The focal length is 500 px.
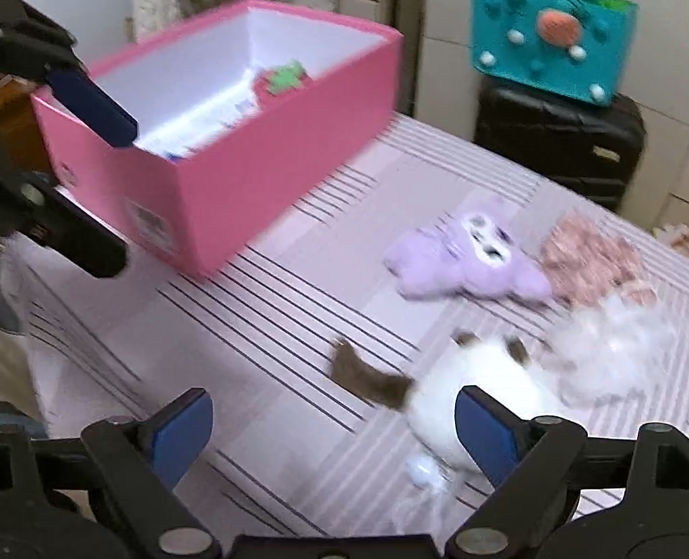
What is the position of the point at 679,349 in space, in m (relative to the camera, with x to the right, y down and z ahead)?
(0.265, 0.055, 0.331)

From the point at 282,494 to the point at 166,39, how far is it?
433mm

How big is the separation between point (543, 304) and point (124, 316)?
1.013 feet

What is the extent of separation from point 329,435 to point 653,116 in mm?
1073

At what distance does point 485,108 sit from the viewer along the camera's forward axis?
0.93m

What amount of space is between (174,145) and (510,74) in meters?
0.70

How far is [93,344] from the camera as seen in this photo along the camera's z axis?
0.32 m

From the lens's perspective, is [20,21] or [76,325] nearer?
[20,21]

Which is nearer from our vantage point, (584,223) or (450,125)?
(584,223)

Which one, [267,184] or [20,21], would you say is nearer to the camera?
[20,21]

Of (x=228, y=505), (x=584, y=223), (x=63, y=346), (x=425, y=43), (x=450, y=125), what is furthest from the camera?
(x=450, y=125)

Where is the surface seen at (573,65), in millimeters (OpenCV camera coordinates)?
(431, -401, 813)

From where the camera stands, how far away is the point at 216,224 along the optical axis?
344 millimetres

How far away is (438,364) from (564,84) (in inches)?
31.93

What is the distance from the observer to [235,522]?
245 mm

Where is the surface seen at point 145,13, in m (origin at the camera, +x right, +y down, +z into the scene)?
(-0.438, -0.592, 0.941)

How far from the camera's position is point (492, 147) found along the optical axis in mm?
978

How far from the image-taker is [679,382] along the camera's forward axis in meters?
0.31

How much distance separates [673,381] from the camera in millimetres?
312

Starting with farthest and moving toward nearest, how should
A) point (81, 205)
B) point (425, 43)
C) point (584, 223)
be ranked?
point (425, 43), point (81, 205), point (584, 223)

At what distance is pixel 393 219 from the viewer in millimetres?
417

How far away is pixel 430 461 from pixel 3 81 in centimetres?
126.9

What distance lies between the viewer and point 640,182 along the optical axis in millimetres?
1067
